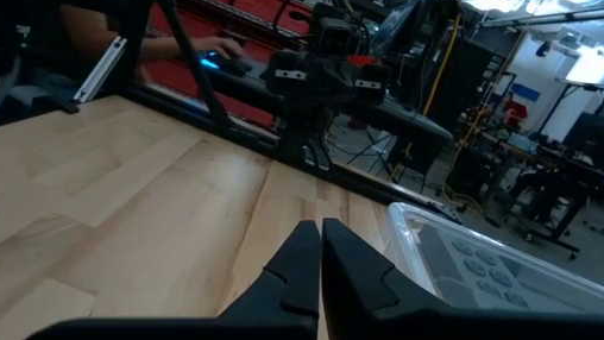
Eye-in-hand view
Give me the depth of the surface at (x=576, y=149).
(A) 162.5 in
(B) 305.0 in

(A)

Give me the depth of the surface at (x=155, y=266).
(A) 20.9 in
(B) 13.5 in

(B)

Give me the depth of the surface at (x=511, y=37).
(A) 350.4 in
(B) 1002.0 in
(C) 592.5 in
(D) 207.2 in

(D)

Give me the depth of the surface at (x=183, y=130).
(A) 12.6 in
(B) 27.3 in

(B)

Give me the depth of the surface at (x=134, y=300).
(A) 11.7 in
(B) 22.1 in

(A)

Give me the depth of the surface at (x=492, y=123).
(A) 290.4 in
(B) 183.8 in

(B)

